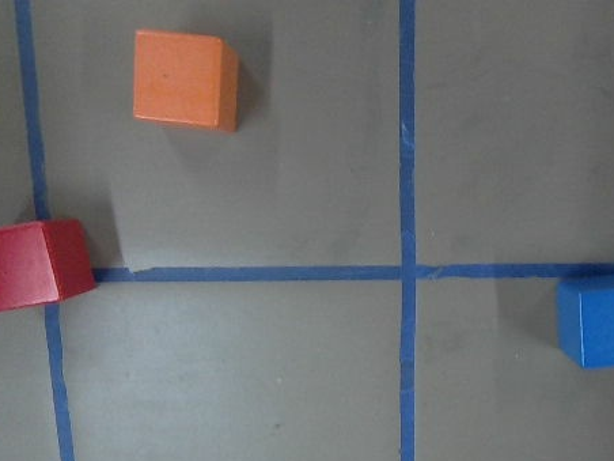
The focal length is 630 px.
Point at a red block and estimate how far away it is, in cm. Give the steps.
Pixel: (29, 264)
Endpoints: (24, 224), (40, 304)
Apparent size = sqrt((40 - 24)**2 + (304 - 224)**2) = 82 px
Real size ~ 4.8 cm
Depth = focal length * real size / apparent size = 630 * 4.8 / 82 = 36.9 cm
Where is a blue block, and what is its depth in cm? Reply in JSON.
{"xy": [609, 313], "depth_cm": 38.7}
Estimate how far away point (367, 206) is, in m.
0.421
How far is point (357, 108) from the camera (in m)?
0.408
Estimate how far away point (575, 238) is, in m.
0.427
